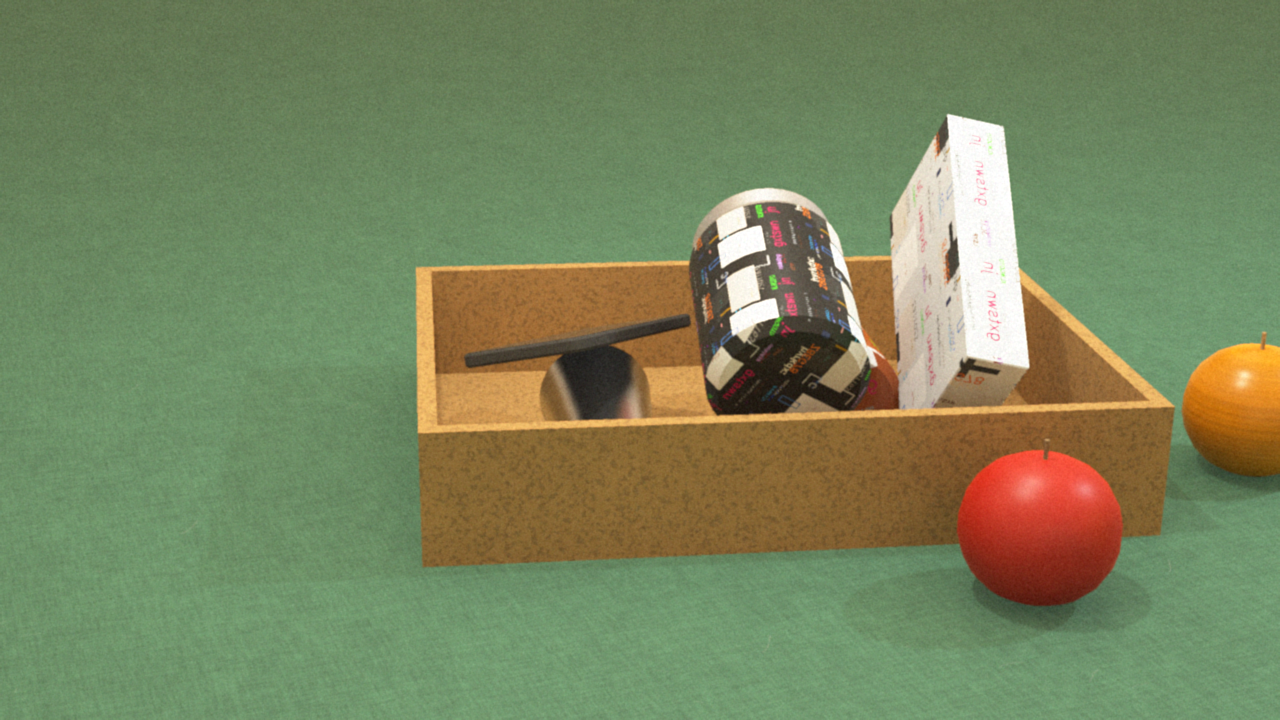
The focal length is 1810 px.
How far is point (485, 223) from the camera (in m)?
1.596
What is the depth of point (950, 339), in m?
0.988
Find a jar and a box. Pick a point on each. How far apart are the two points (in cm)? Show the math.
Jar: pixel (775, 309), depth ≈ 94.8 cm
Box: pixel (958, 274), depth ≈ 99.5 cm
Difference in the image plane ≈ 10.6 cm
Depth difference = 99.5 - 94.8 = 4.7 cm
Straight-line distance = √(difference in the image plane² + depth difference²) = √(10.6² + 4.7²) = 11.6 cm
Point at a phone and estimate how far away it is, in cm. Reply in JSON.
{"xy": [576, 341], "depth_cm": 96.7}
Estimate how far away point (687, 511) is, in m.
0.950
